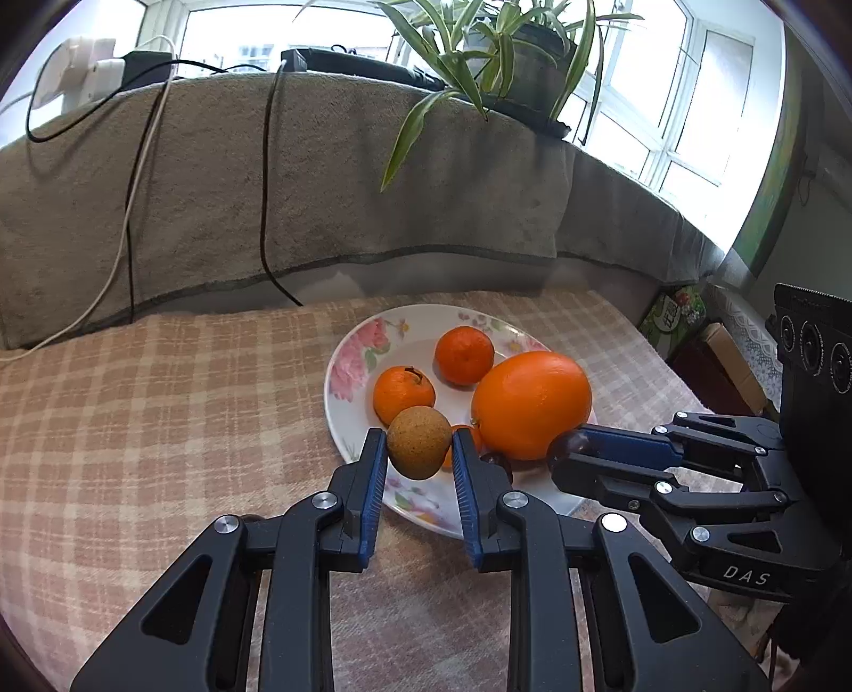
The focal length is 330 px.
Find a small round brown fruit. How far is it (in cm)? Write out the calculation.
Location: (418, 433)
Edges: (403, 475), (431, 407)
Size in pixels = √((431 − 403)² + (475 − 407)²) = 74 px
True size ≈ 2.6 cm
Depth = focal length × true size ÷ size in pixels = 330 × 2.6 ÷ 74 = 11.6 cm
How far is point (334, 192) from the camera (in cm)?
23.7
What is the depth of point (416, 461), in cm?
10.9
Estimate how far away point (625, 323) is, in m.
0.39
